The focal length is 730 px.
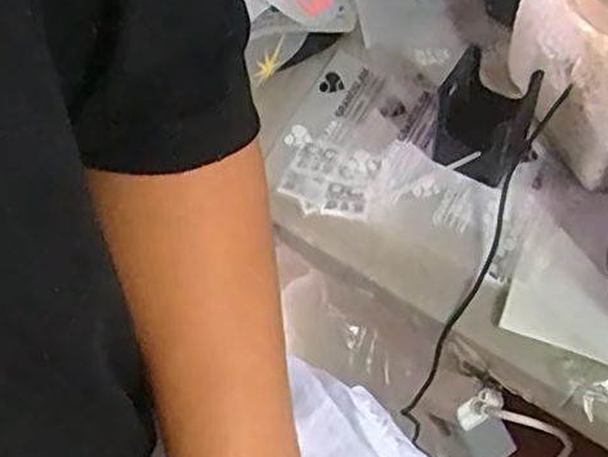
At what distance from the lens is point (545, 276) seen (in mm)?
537

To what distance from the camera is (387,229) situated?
0.563m

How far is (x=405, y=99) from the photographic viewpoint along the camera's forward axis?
63.5 cm

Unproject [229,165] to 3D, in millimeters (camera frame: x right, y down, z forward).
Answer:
(-31, -26, 311)

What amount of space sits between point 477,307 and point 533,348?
0.050m

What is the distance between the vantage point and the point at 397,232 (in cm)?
56.2

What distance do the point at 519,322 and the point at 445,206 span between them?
111 millimetres

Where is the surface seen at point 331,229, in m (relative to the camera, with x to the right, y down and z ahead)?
(0.021, 0.002, 0.560)

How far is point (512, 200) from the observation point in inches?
22.14

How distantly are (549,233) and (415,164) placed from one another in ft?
0.392

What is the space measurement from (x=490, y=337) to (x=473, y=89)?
0.183 metres

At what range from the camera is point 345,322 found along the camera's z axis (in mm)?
664

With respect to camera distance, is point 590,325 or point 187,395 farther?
point 590,325

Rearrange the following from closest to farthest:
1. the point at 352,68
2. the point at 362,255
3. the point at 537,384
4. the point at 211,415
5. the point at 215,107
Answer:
the point at 211,415 → the point at 215,107 → the point at 537,384 → the point at 362,255 → the point at 352,68

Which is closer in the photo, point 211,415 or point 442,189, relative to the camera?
point 211,415

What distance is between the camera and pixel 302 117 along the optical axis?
2.074 feet

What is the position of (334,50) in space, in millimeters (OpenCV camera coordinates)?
(27, -154, 661)

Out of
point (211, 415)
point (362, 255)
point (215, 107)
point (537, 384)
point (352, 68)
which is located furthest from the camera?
point (352, 68)

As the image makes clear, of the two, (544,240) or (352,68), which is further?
(352,68)

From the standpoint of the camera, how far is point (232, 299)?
0.985 feet

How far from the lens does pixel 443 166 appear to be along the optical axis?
1.946 ft

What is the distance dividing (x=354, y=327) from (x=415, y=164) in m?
0.162

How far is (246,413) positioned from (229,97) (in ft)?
0.453
